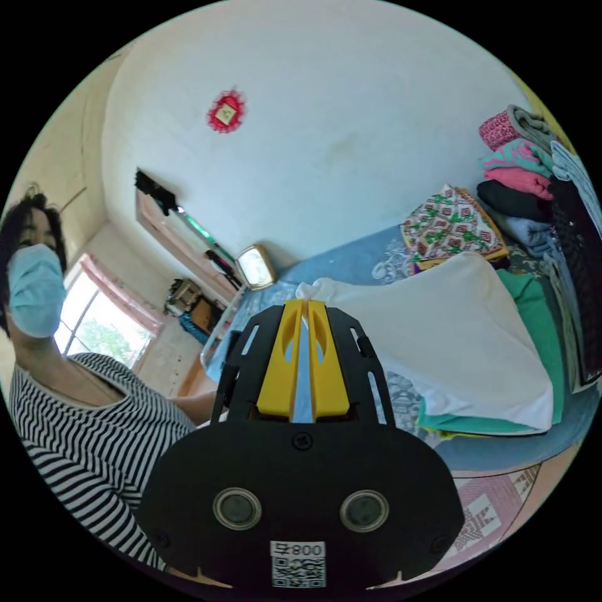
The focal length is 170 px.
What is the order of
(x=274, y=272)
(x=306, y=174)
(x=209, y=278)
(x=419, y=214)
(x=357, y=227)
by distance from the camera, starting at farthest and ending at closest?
(x=209, y=278), (x=274, y=272), (x=357, y=227), (x=306, y=174), (x=419, y=214)

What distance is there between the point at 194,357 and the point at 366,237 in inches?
157.68

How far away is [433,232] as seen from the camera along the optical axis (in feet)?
1.65

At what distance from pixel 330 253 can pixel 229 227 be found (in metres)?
0.96

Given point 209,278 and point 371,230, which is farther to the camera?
point 209,278

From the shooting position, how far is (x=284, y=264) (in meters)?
1.59

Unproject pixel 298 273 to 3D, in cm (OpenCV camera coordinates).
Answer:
(-3.6, -24.1, 134.5)

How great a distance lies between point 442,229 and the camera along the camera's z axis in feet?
1.58

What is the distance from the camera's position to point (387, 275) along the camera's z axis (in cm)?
73.8

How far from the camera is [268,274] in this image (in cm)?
152.9

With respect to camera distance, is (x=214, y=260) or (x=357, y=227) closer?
(x=357, y=227)

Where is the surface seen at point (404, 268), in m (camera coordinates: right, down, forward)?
(0.448, -0.160, 0.694)

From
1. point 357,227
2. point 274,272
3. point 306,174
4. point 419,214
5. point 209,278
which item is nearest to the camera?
point 419,214

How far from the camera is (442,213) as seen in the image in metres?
0.53

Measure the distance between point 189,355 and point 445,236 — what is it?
4.36 metres

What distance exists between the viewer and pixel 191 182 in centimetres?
110.5

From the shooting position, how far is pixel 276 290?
56.94 inches

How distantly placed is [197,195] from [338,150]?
125.4 centimetres

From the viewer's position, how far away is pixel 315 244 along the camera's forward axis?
1268 mm

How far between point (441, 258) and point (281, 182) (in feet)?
3.27

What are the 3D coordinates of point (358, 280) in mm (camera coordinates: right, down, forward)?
(276, -121, 848)

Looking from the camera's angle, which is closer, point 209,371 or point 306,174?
point 306,174

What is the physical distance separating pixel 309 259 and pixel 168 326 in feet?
11.15
